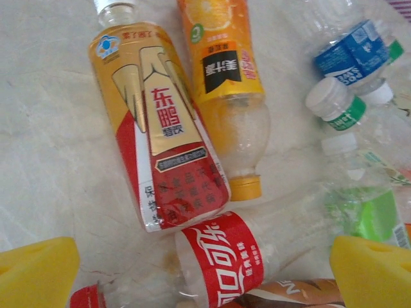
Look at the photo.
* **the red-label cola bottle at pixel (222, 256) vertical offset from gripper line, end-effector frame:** 6 centimeters down.
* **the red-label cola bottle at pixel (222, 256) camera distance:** 17 centimeters.
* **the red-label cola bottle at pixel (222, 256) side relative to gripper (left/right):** Right.
